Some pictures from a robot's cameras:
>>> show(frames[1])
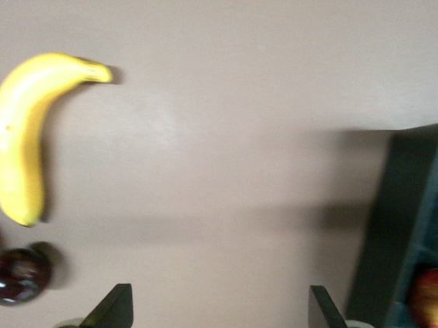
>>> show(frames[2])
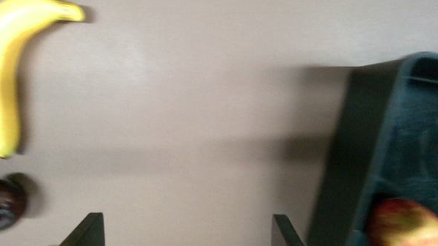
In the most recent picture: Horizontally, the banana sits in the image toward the left.
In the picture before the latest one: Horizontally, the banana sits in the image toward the left.
